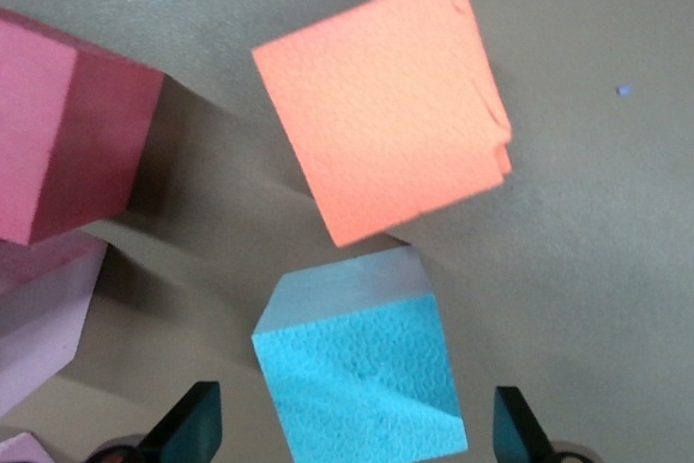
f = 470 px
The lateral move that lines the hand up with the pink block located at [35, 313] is 113 millimeters left.
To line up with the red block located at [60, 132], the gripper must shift left.
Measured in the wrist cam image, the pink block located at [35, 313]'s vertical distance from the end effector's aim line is 35 millimeters up.
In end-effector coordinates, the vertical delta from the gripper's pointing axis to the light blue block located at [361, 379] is 18 millimeters up.
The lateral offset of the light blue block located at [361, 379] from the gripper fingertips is 2 millimeters right.
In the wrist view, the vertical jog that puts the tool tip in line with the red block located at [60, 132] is 94 millimeters up.
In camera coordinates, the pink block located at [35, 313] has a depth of 161 millimeters.
